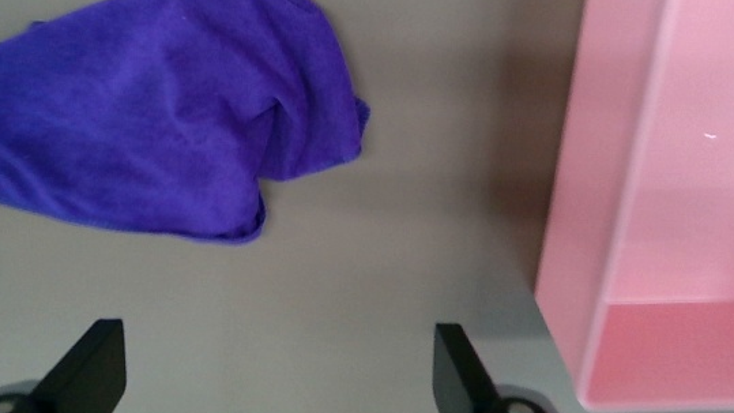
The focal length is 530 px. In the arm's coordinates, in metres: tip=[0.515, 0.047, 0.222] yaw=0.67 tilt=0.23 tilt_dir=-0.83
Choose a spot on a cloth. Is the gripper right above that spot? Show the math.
Cloth: at (135, 112)
Spot straight below the gripper: (295, 120)
Offset right in the picture ≈ -0.114 m
Offset up in the picture ≈ 0.005 m
Picture right, in the arm's axes = (cos(yaw), sin(yaw)) = (cos(0.67), sin(0.67)) = (0.784, 0.621)
Picture up, in the arm's axes = (-sin(yaw), cos(yaw)) = (-0.621, 0.784)
Move = offset right × picture right + offset up × picture up = -0.114 × (0.784, 0.621) + 0.005 × (-0.621, 0.784) = (-0.092, -0.067) m
Target = tip + move = (0.515, 0.047) + (-0.092, -0.067) = (0.423, -0.020) m
Length of the move = √((-0.092)² + (-0.067)²) = 0.114 m
Lined up (within 0.02 m)? 0.114 ≥ 0.02, so no
